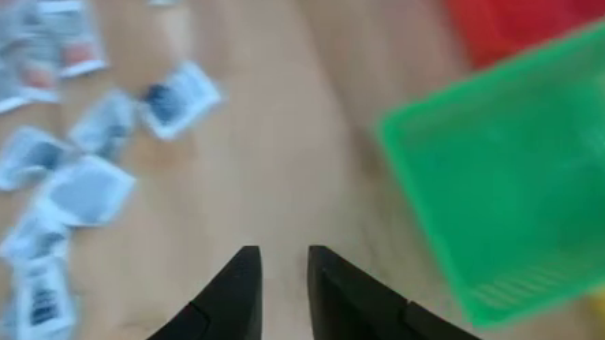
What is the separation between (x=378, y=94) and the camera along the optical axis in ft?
0.97

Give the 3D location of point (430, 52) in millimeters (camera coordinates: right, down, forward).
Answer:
(81, -75, 300)

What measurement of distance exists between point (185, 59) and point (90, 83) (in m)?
0.07

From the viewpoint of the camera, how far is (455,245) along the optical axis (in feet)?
0.89

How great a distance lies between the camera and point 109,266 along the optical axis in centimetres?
27.4

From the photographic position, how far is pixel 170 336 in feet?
0.20

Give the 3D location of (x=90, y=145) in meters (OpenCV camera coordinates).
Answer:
(-0.145, -0.017, 0.290)

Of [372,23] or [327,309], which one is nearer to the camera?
[327,309]

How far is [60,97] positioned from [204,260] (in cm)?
15.6

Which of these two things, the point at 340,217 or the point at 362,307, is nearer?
the point at 362,307

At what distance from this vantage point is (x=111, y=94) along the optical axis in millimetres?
296

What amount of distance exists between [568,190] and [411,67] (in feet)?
0.39

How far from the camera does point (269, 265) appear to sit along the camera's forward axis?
273mm

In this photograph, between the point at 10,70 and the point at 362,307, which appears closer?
the point at 362,307

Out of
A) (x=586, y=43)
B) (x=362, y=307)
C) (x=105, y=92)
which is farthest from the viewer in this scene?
(x=105, y=92)

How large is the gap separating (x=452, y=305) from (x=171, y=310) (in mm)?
170

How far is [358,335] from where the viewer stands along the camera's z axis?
0.08 m

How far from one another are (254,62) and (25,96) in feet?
0.54

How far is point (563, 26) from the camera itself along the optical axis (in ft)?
0.99

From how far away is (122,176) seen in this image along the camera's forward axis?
283mm

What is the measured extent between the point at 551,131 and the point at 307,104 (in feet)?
0.48

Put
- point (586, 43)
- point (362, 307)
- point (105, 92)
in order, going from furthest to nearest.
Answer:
1. point (105, 92)
2. point (586, 43)
3. point (362, 307)

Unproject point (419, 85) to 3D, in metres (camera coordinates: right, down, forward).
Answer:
(0.073, -0.053, 0.295)
